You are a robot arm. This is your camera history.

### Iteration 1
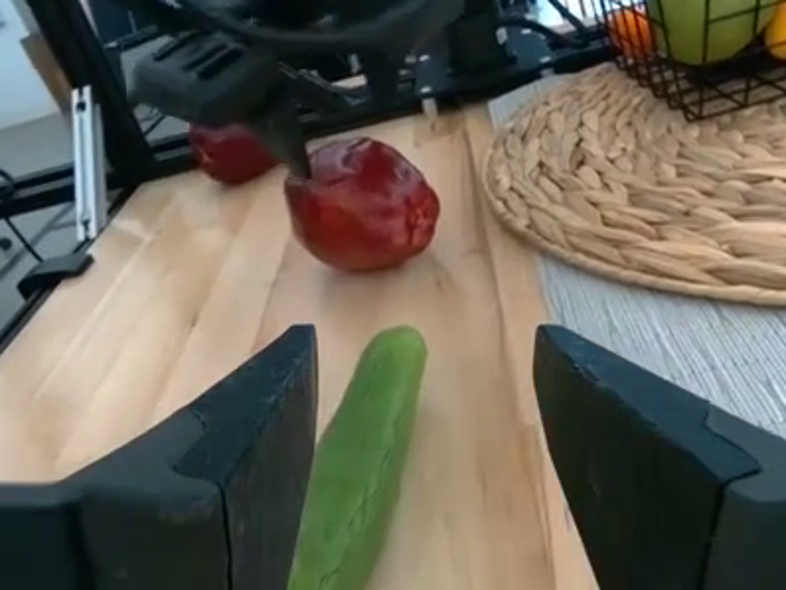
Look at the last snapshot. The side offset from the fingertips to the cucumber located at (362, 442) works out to 1.5 cm left.

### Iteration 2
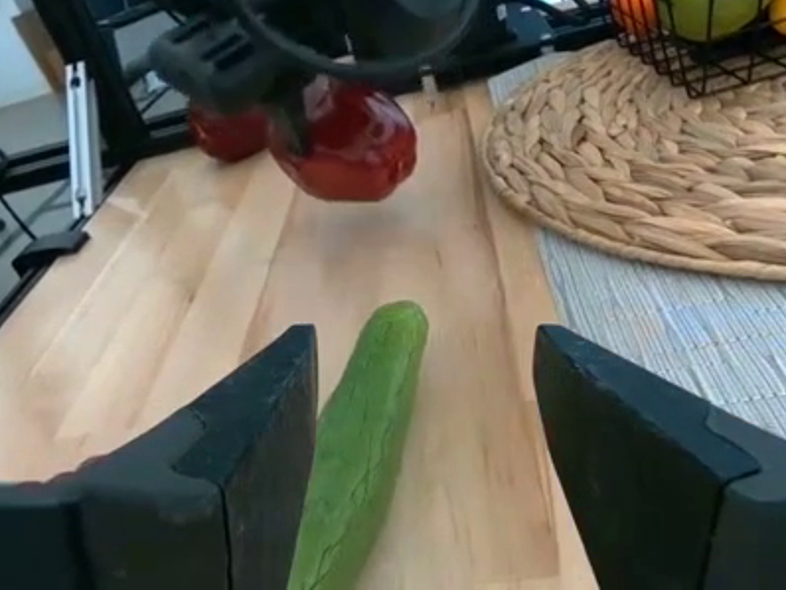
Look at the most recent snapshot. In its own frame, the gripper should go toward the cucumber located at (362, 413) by 1.5 cm left and 8.5 cm down.
